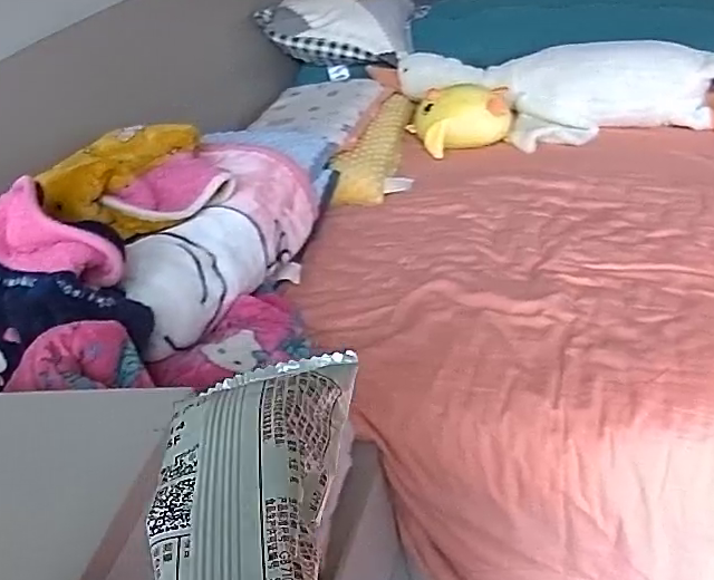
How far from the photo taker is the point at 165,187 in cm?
89.5

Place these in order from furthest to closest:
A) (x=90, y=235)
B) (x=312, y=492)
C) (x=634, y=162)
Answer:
1. (x=634, y=162)
2. (x=90, y=235)
3. (x=312, y=492)

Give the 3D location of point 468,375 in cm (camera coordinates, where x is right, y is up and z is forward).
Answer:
(13.6, -10.0, 82.7)

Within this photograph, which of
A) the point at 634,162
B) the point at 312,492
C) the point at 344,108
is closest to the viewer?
the point at 312,492

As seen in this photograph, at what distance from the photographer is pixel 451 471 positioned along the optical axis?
79.3 centimetres

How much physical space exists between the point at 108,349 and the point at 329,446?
0.530 metres

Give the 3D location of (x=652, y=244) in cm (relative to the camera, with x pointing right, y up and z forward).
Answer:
(45.5, 9.4, 99.4)

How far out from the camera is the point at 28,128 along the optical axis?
94.4cm

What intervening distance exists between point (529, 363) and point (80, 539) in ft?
2.013

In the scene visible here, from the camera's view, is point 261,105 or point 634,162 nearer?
point 634,162

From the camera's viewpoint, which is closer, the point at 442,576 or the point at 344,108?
the point at 442,576

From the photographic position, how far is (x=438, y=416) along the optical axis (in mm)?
798

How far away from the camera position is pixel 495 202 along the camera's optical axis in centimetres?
118.6

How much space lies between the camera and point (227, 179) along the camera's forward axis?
92.8 cm

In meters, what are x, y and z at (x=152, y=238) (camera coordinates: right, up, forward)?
(-0.250, 0.071, 0.830)

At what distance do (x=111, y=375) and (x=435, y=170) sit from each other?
89.1cm

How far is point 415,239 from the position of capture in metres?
1.128

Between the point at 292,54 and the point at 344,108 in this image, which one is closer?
the point at 344,108

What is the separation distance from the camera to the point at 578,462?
29.26 inches

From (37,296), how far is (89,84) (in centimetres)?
60.7

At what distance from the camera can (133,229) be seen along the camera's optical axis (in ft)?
2.736

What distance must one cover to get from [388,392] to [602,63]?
3.138 ft

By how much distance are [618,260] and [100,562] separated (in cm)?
86.1
